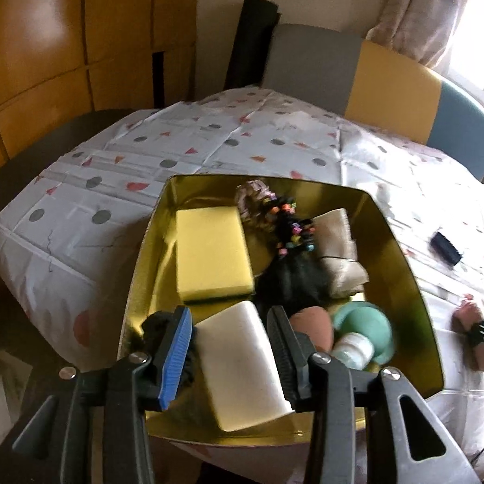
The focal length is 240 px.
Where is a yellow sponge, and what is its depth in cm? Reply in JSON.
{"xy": [213, 258], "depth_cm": 23.3}
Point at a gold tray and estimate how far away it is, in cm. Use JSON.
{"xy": [189, 420], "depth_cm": 16.2}
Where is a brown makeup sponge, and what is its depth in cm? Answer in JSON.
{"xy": [312, 321], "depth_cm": 18.7}
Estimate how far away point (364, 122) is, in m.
0.777
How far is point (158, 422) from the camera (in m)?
0.157
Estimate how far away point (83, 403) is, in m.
0.057
